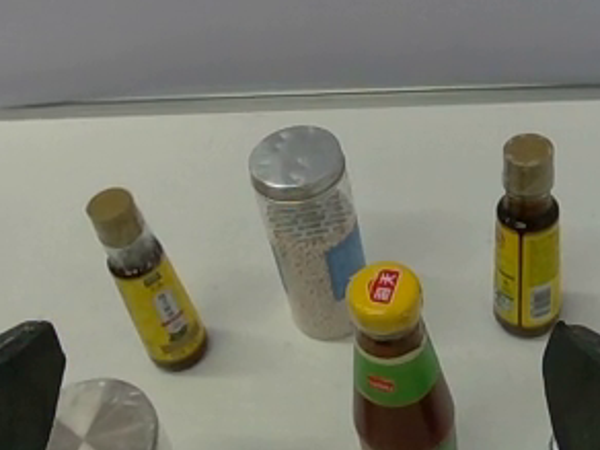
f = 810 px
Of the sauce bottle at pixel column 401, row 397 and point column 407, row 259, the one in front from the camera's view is the sauce bottle at pixel column 401, row 397.
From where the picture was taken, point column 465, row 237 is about 61.1 centimeters away.
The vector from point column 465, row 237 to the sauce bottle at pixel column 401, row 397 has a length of 25.5 centimeters.
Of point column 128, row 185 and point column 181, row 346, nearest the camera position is point column 181, row 346.
